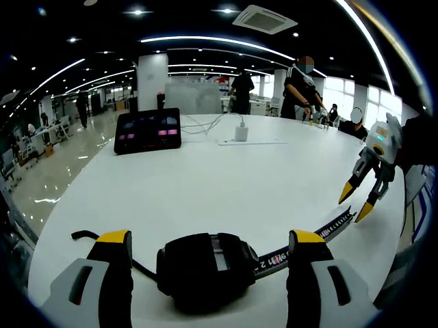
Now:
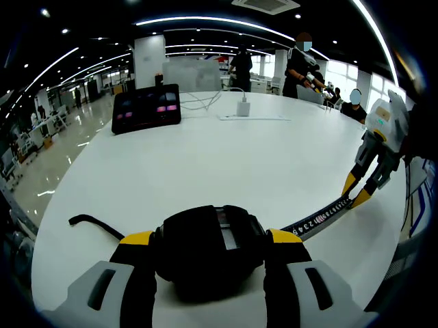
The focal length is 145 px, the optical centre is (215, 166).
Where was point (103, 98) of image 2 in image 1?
[106, 113]
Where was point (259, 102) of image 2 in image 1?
[257, 126]
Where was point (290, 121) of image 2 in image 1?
[287, 144]
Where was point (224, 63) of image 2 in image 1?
[224, 84]
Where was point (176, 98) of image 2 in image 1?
[177, 122]
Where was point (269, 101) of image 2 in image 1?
[268, 124]
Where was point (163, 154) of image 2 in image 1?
[164, 179]
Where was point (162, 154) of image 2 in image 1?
[162, 179]
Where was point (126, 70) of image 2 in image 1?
[130, 87]
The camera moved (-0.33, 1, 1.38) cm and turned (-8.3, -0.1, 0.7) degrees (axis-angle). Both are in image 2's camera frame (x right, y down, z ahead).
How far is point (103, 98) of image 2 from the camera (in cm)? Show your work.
In image 1: (106, 113)
Lens distortion: too large to triangulate
Depth ≈ 363.2 cm
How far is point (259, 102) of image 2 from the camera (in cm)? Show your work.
In image 1: (257, 126)
Lens distortion: too large to triangulate
Depth ≈ 72.9 cm
